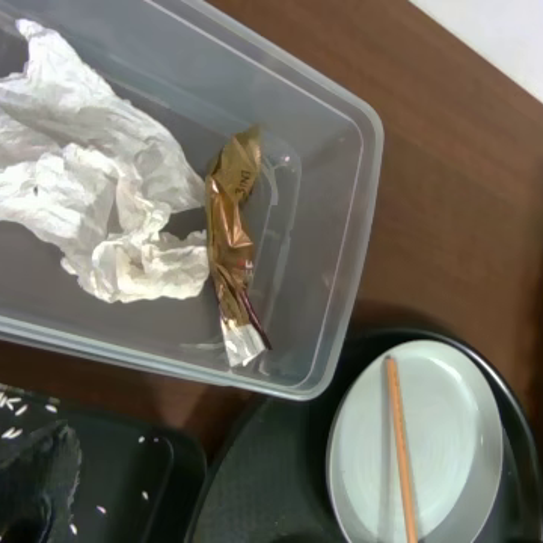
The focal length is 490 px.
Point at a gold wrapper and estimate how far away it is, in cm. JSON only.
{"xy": [236, 168], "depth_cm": 32.9}
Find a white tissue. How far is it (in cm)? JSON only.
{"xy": [58, 153], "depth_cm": 26.2}
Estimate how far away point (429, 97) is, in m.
0.493
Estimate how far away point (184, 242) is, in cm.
31.7
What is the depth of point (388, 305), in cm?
43.3
